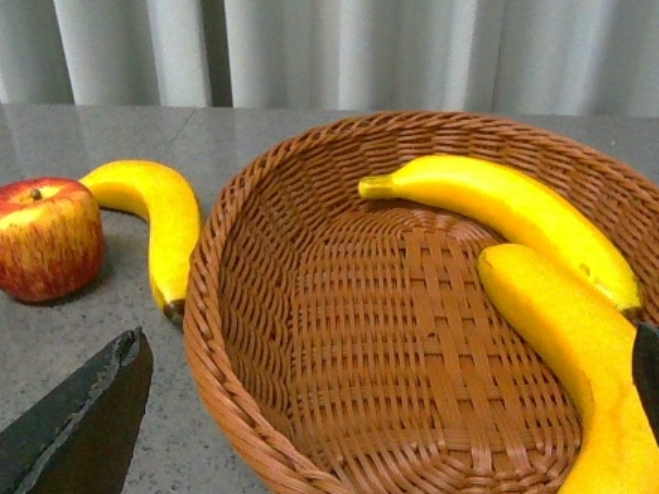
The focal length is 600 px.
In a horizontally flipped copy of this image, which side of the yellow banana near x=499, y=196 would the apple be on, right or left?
Right.
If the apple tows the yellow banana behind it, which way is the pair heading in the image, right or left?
Left.
